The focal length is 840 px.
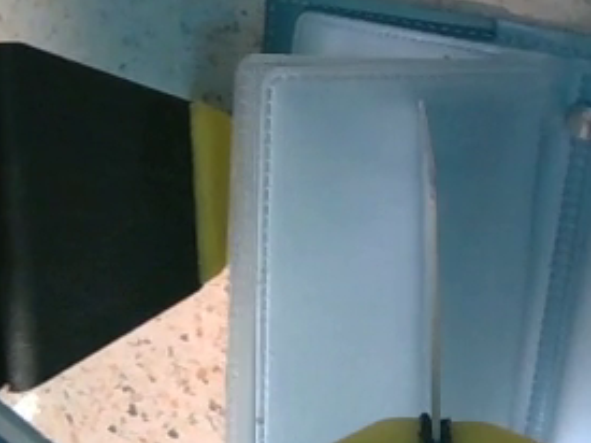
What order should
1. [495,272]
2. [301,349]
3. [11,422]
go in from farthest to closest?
[11,422]
[495,272]
[301,349]

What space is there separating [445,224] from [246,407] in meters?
0.043

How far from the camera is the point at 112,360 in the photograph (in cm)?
26.2

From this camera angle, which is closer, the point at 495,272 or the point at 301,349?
the point at 301,349

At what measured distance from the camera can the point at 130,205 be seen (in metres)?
0.160

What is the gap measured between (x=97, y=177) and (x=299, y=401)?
0.180 ft

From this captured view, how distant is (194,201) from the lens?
16.9 cm

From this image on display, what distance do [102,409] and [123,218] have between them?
127mm

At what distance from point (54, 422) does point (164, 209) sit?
0.485ft

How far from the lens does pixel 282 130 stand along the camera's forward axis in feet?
0.399

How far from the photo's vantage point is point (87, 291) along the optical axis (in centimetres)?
15.6

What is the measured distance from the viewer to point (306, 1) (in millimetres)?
188

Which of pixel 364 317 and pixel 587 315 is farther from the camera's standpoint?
pixel 587 315

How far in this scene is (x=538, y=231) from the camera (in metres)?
0.160

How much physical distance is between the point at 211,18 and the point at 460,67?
3.54 inches

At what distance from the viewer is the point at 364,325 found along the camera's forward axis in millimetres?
133

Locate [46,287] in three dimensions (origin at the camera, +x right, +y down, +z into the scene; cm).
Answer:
(-4.1, 1.1, 15.1)

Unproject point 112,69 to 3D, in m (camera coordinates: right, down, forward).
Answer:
(-0.048, -0.041, 0.234)

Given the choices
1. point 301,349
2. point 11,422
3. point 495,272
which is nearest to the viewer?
point 301,349

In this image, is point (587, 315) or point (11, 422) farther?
point (11, 422)

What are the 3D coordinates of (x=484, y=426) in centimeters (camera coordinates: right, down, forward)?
(2.0, 2.1, 8.7)

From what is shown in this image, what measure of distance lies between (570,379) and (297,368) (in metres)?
0.066

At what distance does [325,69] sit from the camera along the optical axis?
0.122 m
